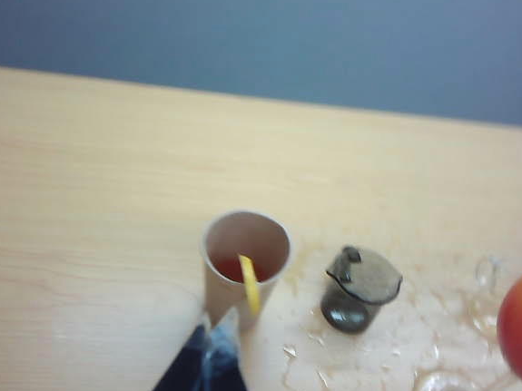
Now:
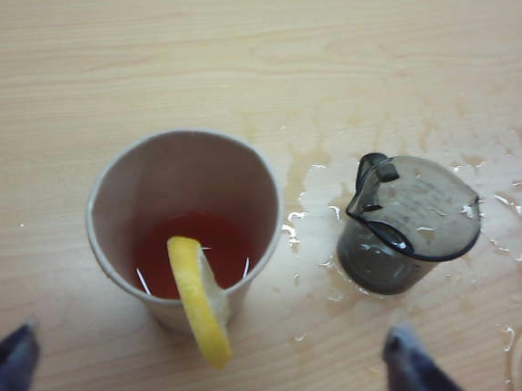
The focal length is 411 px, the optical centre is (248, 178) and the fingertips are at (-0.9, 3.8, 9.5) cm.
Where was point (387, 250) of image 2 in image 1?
[347, 298]
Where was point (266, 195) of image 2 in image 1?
[283, 250]
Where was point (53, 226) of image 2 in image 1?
[155, 256]
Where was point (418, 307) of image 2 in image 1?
[366, 345]
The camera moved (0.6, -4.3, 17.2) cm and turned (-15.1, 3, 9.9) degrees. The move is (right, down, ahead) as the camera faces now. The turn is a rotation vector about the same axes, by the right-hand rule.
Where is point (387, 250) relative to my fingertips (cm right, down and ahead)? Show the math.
In image 1: (347, 298)
Lens distortion: small
With the camera's turn undone = (347, 298) rotated by (15.1, -3, -9.9) degrees = (331, 170)
Disparity in y = 170 - 250 = -80 px
Pixels from centre = 170 - 178 = -8 px
Depth = (focal length · move down - pixels from centre · move ahead) / disparity = (411 · (-4.3) - (-8) · 17.2) / (-80) = (-1767.3 - (-137.6)) / (-80) = -1629.7 / (-80) = 20.4 cm
Right of the camera = (x - centre x) · depth / focal length = (387 - 248) · 20.4 / 411 = 6.9 cm
Down from the camera = (y - centre y) · depth / focal length = (250 - 178) · 20.4 / 411 = 3.6 cm
Offset = (right, down, depth) - fingertips = (6.9, 3.6, 20.4) - (-0.9, 3.8, 9.5) = (7.8, -0.2, 10.9) cm
Would closing now pinch that exact spot? no
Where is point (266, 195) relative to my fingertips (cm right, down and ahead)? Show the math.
In image 1: (283, 250)
Lens distortion: small
With the camera's turn undone = (283, 250) rotated by (15.1, -3, -9.9) degrees = (264, 136)
Disparity in y = 136 - 195 = -59 px
Pixels from centre = 136 - 178 = -42 px
Depth = (focal length · move down - pixels from centre · move ahead) / disparity = (411 · (-4.3) - (-42) · 17.2) / (-59) = (-1767.3 - (-722.4)) / (-59) = -1044.9 / (-59) = 17.7 cm
Right of the camera = (x - centre x) · depth / focal length = (266 - 248) · 17.7 / 411 = 0.8 cm
Down from the camera = (y - centre y) · depth / focal length = (195 - 178) · 17.7 / 411 = 0.7 cm
Offset = (right, down, depth) - fingertips = (0.8, 0.7, 17.7) - (-0.9, 3.8, 9.5) = (1.7, -3.1, 8.2) cm
Would closing now pinch that exact spot? no
